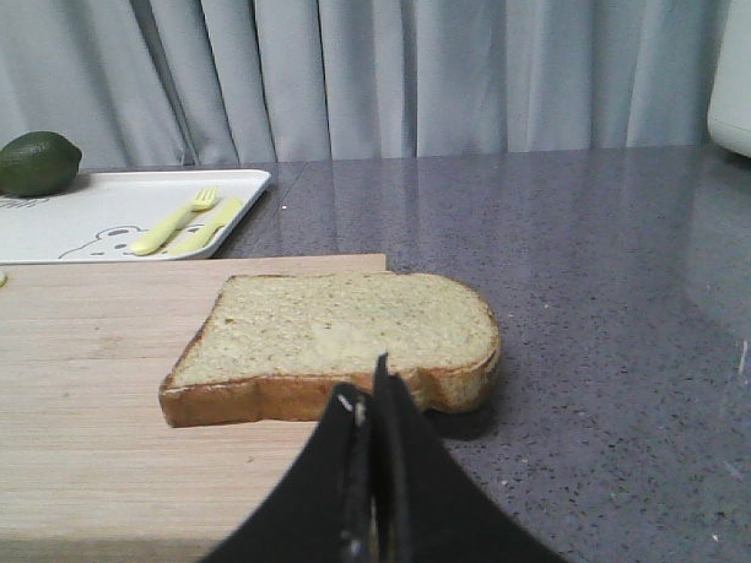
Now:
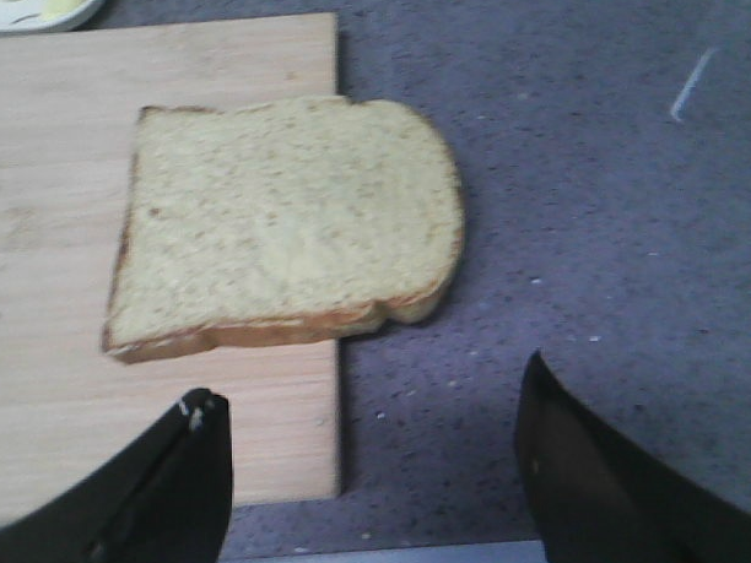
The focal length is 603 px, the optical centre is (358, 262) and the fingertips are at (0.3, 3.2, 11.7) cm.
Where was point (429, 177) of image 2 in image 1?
[466, 310]
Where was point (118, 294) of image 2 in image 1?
[185, 360]
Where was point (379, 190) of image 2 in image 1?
[422, 314]
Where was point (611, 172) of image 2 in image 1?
[637, 349]
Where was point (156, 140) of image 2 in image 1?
[239, 288]
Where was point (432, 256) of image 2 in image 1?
[471, 349]
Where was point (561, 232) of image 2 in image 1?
[599, 383]
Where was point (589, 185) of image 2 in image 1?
[618, 356]
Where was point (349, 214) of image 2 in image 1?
[395, 325]
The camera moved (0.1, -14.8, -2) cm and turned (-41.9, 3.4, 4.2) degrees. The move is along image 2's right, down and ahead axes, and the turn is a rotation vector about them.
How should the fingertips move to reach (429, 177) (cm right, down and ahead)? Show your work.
Match in image 1: (466, 310)
Lens distortion: small
With the camera's turn undone = (466, 310) rotated by (41.9, -3.4, -4.2) degrees = (435, -206)
Shift in y = -206 − 177 = -383 px
Pixels from centre = -206 − 262 = -468 px
Depth = (focal length × move down − pixels from centre × move ahead) ÷ shift = (603 × (-14.8) − (-468) × (-2)) ÷ (-383) = (-8924.4 − 936) ÷ (-383) = -9860.4 ÷ (-383) = 25.7 cm
Right of the camera = (x − centre x) × depth ÷ focal length = (429 − 358) × 25.7 ÷ 603 = 3.0 cm
Down from the camera = (y − centre y) × depth ÷ focal length = (177 − 262) × 25.7 ÷ 603 = -3.6 cm
From the fingertips = (right, down, depth) − fingertips = (3.0, -3.6, 25.7) − (0.3, 3.2, 11.7) = (2.7, -6.8, 14.0) cm
Would the fingertips close on that exact spot? no
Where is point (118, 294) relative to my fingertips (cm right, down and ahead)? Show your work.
Match in image 1: (185, 360)
Lens distortion: small
With the camera's turn undone = (185, 360) rotated by (41.9, -3.4, -4.2) degrees = (102, -109)
Shift in y = -109 − 294 = -403 px
Pixels from centre = -109 − 262 = -371 px
Depth = (focal length × move down − pixels from centre × move ahead) ÷ shift = (603 × (-14.8) − (-371) × (-2)) ÷ (-403) = (-8924.4 − 742) ÷ (-403) = -9666.4 ÷ (-403) = 24.0 cm
Right of the camera = (x − centre x) × depth ÷ focal length = (118 − 358) × 24.0 ÷ 603 = -9.6 cm
Down from the camera = (y − centre y) × depth ÷ focal length = (294 − 262) × 24.0 ÷ 603 = 1.3 cm
From the fingertips = (right, down, depth) − fingertips = (-9.6, 1.3, 24.0) − (0.3, 3.2, 11.7) = (-9.9, -1.9, 12.3) cm
Would the fingertips close on that exact spot? no
